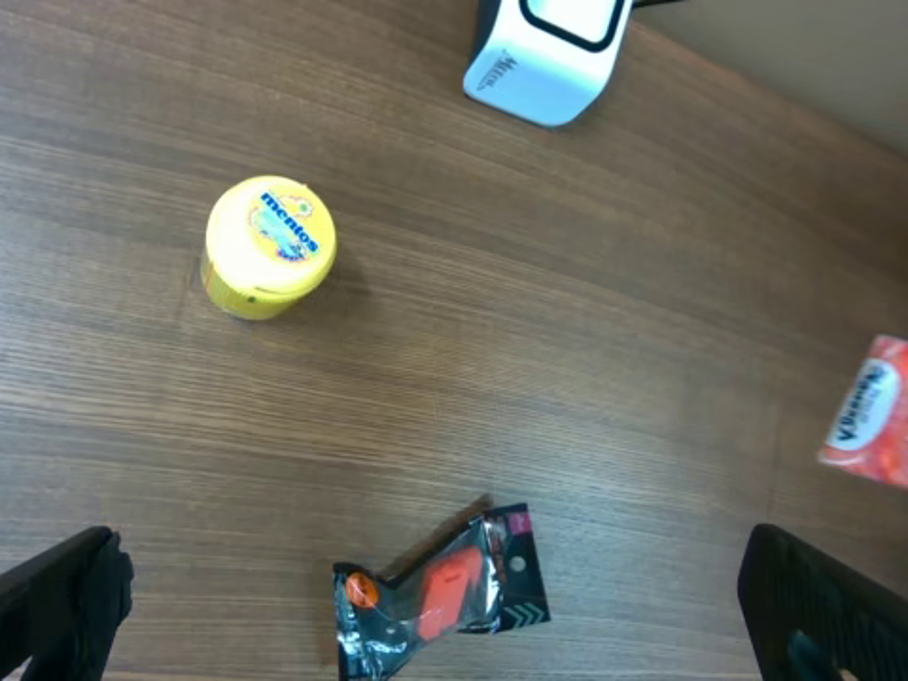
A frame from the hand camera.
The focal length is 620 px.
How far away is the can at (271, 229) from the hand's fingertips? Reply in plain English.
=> Distance from the claw tips to the can at (271, 229) is estimated at 20.1 cm.
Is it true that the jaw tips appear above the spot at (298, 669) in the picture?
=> Yes.
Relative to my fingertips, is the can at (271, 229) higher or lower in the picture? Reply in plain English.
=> The can at (271, 229) is higher in the picture.
